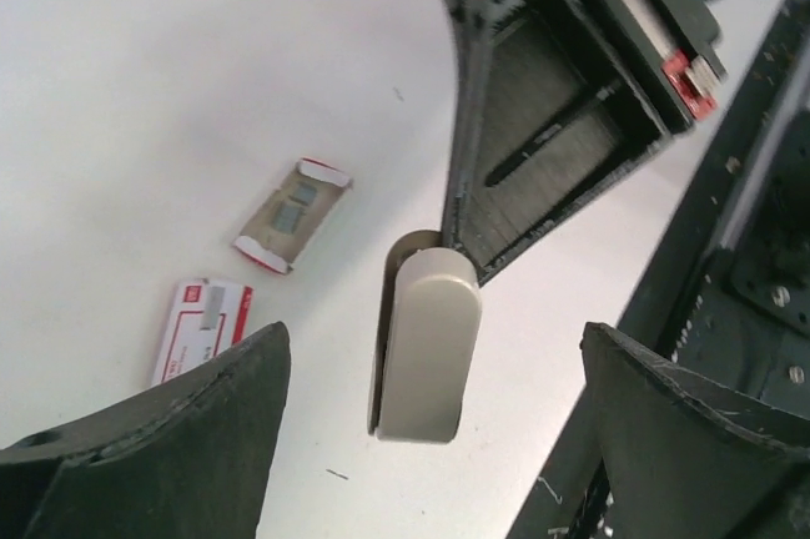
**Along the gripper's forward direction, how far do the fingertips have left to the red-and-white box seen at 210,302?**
approx. 9.7cm

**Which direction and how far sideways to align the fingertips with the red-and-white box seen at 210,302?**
left: 12.8cm

